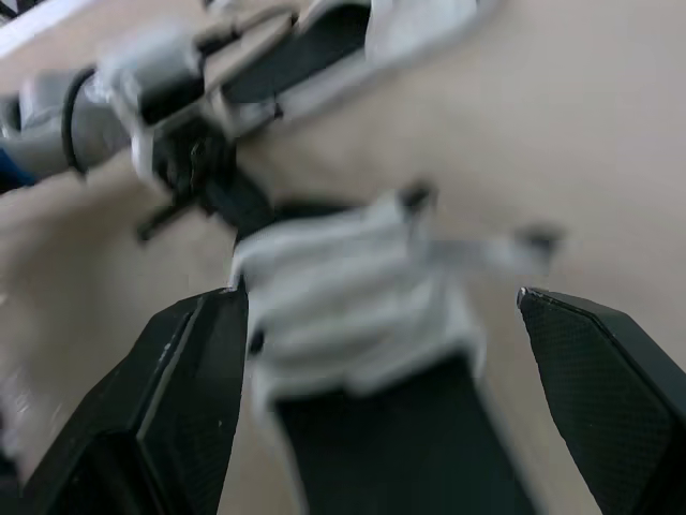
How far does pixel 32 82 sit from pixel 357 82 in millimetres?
229

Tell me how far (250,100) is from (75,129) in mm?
118

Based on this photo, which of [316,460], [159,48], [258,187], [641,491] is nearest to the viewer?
[641,491]

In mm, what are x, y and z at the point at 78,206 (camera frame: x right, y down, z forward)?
(-214, -43, 336)

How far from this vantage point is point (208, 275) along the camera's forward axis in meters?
0.268

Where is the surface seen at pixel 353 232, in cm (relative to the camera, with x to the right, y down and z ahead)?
(0.4, -1.2, 18.1)

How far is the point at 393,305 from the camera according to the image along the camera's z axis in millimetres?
159

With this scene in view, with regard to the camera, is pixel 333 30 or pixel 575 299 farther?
pixel 333 30

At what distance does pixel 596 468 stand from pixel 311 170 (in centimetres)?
25.4

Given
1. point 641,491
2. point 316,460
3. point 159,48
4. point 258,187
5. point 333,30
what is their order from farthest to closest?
point 333,30 → point 258,187 → point 159,48 → point 316,460 → point 641,491

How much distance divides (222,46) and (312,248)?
13.6cm

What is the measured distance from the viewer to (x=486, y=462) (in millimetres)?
146

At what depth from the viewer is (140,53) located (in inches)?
7.91

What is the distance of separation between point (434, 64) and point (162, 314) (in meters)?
0.322

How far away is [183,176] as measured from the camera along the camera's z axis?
24.8cm

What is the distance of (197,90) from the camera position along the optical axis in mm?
226

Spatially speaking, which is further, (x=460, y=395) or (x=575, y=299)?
(x=460, y=395)

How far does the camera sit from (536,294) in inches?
3.77

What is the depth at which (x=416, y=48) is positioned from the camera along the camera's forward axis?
0.346m

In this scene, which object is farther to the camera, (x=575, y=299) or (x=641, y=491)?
(x=575, y=299)

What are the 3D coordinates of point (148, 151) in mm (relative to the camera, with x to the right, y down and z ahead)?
(-116, -64, 248)

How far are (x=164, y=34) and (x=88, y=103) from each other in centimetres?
10.8

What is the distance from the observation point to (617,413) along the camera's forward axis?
6.7cm
